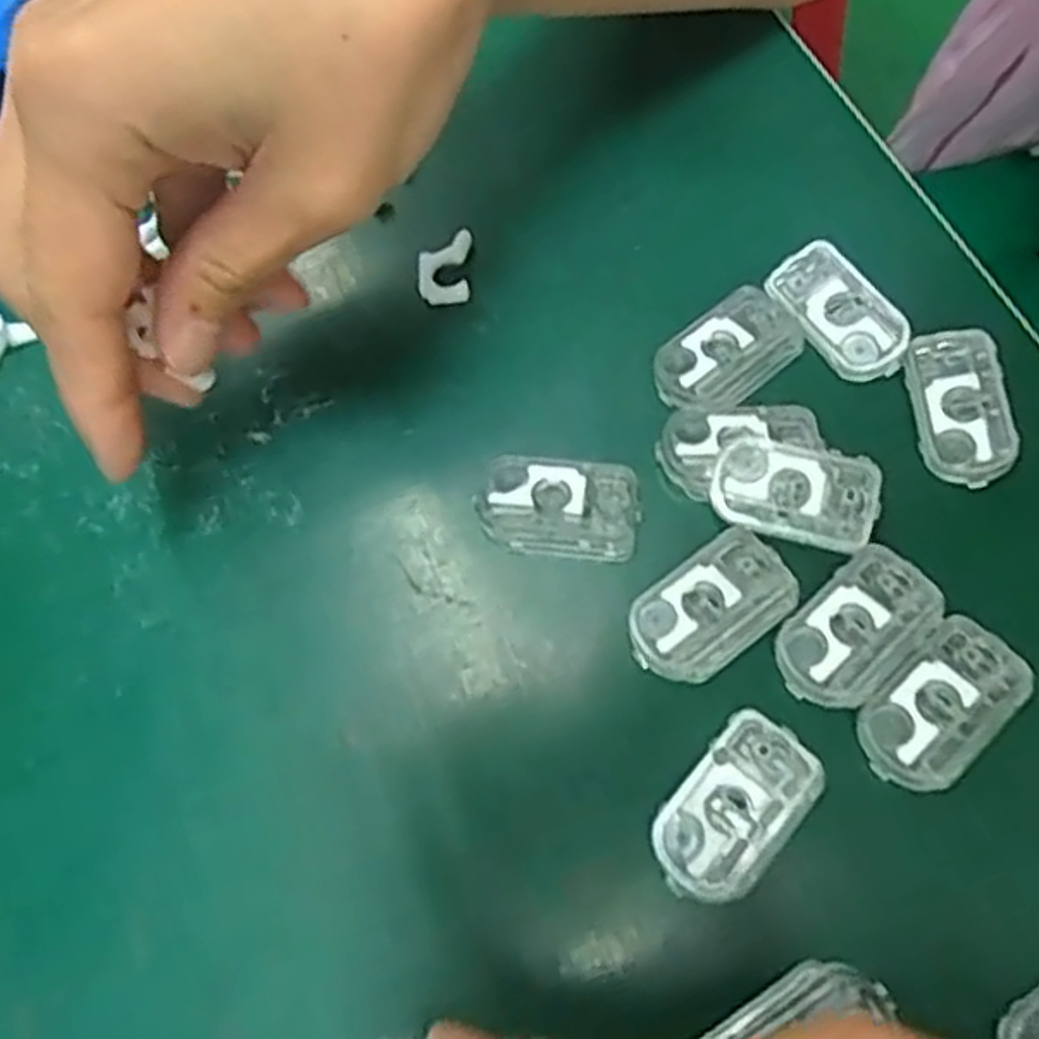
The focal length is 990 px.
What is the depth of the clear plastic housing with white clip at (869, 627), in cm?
20.9
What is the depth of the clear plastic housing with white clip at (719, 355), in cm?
24.0
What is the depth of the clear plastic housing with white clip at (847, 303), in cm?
24.0
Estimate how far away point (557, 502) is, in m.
0.223
